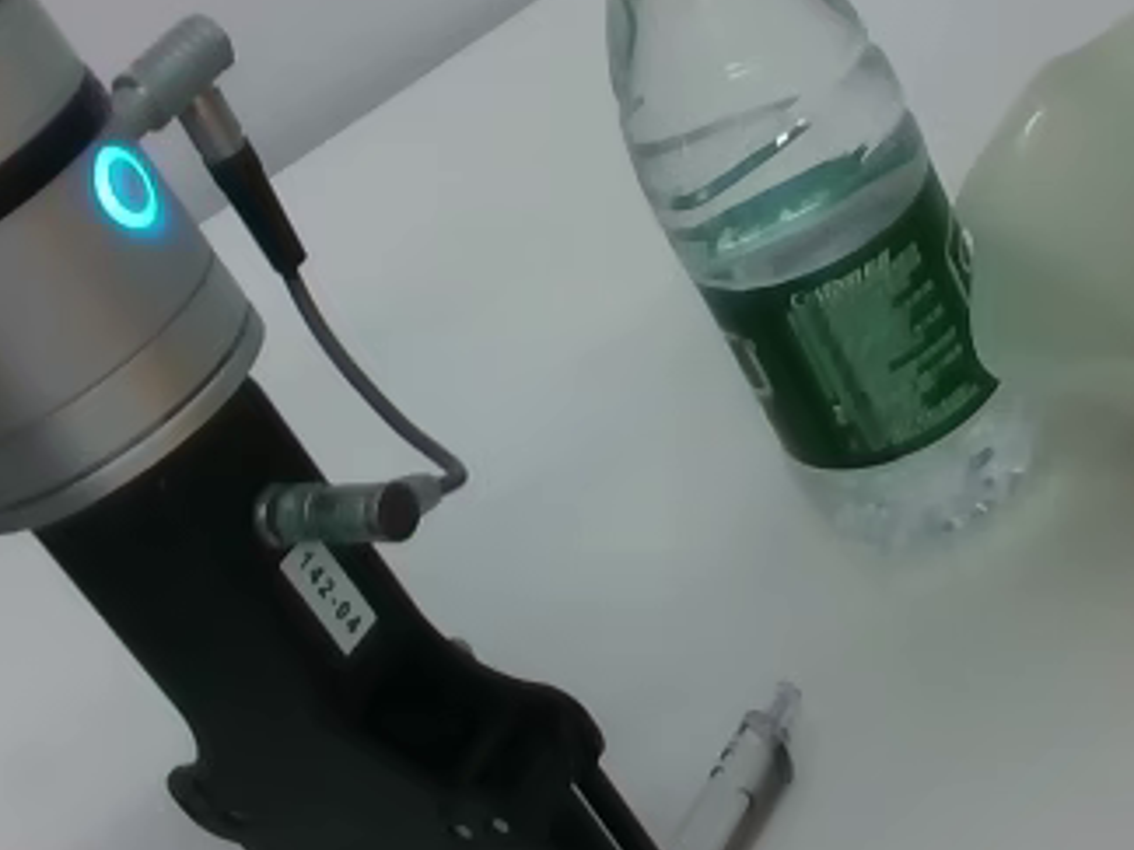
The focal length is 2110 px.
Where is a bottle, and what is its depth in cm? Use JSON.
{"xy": [796, 201], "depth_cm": 44.1}
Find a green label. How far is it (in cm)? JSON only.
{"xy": [859, 362], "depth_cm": 45.8}
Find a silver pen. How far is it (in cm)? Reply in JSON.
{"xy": [750, 778], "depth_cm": 44.8}
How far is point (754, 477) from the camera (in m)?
0.54
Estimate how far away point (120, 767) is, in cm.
57.3
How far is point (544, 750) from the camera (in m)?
0.36
